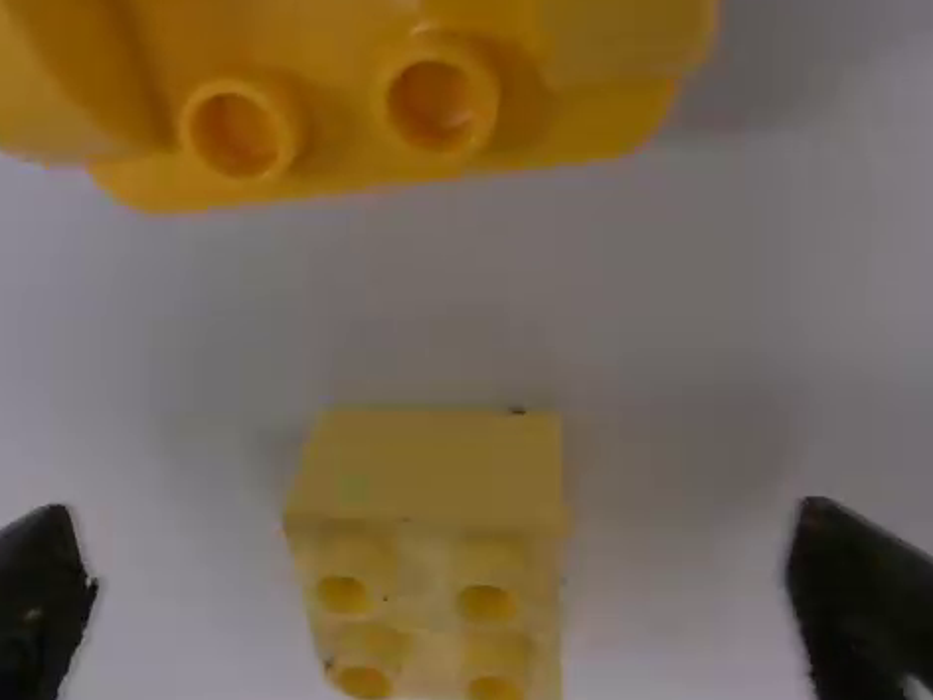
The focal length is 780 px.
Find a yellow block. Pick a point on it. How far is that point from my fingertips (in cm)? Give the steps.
Where the fingertips would meet: at (436, 546), depth: about 9.5 cm
Yellow block: at (425, 521), depth: about 8.4 cm
Forward = object depth - fingertip depth = 8.4 - 9.5 = -1.1 cm
Right of the fingertips: about -0.1 cm
Down from the fingertips: about -0.7 cm
Distance = sqrt(forward^2 + right^2 + down^2) = sqrt((-1.1)^2 + (-0.1)^2 + (-0.7)^2) = 1.3 cm
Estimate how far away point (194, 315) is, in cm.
10.1
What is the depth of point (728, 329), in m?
0.09
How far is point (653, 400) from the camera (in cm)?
9.7
